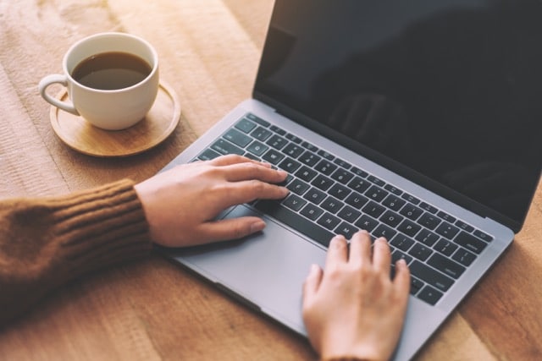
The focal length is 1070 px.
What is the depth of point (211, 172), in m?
0.959
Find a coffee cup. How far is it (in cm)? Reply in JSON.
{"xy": [107, 79], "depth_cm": 102.4}
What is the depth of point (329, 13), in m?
0.988
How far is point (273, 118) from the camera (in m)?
1.046
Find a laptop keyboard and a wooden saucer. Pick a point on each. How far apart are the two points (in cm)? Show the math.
Laptop keyboard: at (355, 205), depth ~ 97.1 cm
Wooden saucer: at (123, 137), depth ~ 102.7 cm
Gap across the image ~ 22.8 cm
Depth gap = 102.7 - 97.1 = 5.6 cm
Straight-line distance = sqrt(gap across the image**2 + depth gap**2) = sqrt(22.8**2 + 5.6**2) = 23.5 cm
